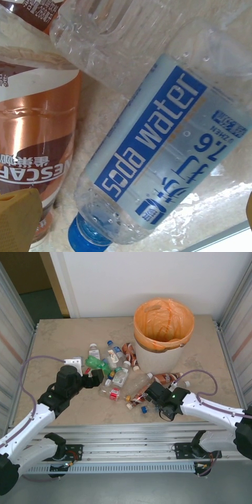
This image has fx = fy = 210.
You're looking through the wrist camera. How would you move to aim straight at the brown Nescafe bottle at pixel x=23, y=136? Report lengths in centimetres. Answer in a sentence. Go 7.1 cm left and 1.2 cm up.
Along the tool's up/down axis, how far is the metal rail at pixel x=218, y=238 from the gripper's pointing line? Report lengths in centimetres. Answer in a sentence. That's 6.8 cm down, gripper frame.
In this picture, how far from the camera is the brown Nescafe bottle at pixel x=23, y=136? Report lengths in centimetres. Tell me briefly. Close to 12.1 cm.
Estimate the left/right move needed to align the gripper with the metal rail at pixel x=218, y=238. Report lengths in centimetres. Tell me briefly. From here, 5.4 cm right.
How far forward along the tool axis does the metal rail at pixel x=218, y=238 sit relative to the gripper's fingertips? Report lengths in centimetres. Tell me briefly. Close to 2.8 cm.
